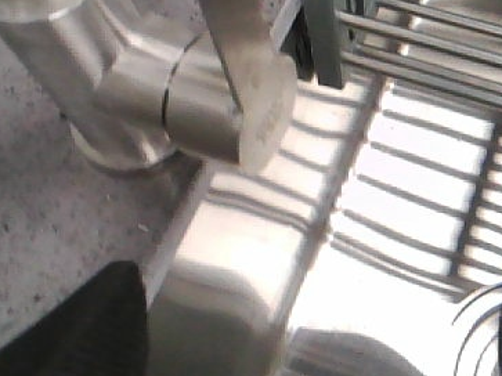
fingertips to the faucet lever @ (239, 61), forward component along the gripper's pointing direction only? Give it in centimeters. 9.3cm or so.
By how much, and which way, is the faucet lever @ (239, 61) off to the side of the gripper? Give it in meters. That's 0.023m to the left.
